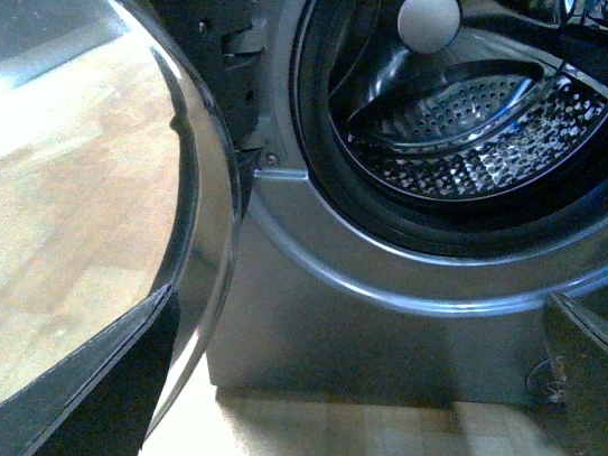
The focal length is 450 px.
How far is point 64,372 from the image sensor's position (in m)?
0.072

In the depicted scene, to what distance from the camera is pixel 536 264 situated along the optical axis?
0.497m

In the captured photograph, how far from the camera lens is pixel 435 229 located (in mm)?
514

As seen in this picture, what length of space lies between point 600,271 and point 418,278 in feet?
0.668

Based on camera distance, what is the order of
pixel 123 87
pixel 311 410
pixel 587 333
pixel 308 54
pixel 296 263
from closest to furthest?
pixel 587 333, pixel 123 87, pixel 308 54, pixel 296 263, pixel 311 410

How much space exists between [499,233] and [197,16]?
1.296 feet

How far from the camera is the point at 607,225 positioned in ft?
1.513

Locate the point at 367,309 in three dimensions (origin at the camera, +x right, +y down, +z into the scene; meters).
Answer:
(0.079, 0.101, 0.553)

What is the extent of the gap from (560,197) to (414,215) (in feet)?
0.541

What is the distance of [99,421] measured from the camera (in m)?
0.071

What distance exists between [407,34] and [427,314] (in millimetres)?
486

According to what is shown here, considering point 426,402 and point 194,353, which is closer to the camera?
point 194,353

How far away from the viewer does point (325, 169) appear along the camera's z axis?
0.454m

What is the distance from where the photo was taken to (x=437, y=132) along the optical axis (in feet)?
2.757

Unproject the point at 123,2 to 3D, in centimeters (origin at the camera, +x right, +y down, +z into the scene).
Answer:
(-7.0, -8.7, 17.2)

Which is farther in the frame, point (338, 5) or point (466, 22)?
point (466, 22)

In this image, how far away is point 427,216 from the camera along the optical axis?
1.735ft

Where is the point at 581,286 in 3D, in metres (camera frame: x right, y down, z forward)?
(0.317, 0.067, 0.500)

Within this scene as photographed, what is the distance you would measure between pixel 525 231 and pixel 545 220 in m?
0.025

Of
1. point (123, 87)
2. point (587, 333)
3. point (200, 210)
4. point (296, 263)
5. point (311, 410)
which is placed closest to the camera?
point (587, 333)

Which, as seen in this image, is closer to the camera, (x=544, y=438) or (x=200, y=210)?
(x=200, y=210)

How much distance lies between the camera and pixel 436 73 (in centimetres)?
81.4

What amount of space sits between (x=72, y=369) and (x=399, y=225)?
45.8 cm
